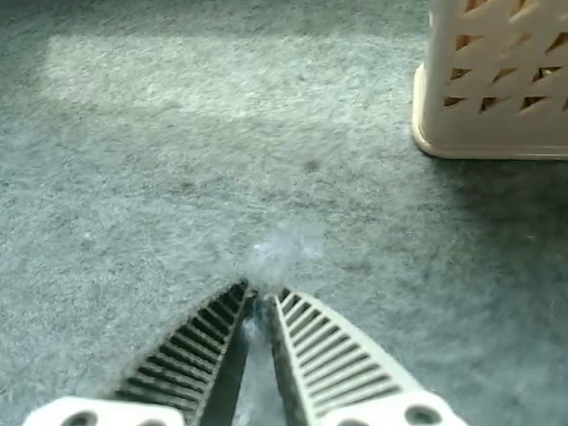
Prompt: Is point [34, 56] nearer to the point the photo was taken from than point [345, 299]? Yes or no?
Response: no

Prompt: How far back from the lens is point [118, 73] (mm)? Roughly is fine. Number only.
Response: 302

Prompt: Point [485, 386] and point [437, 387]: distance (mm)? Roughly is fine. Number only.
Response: 17

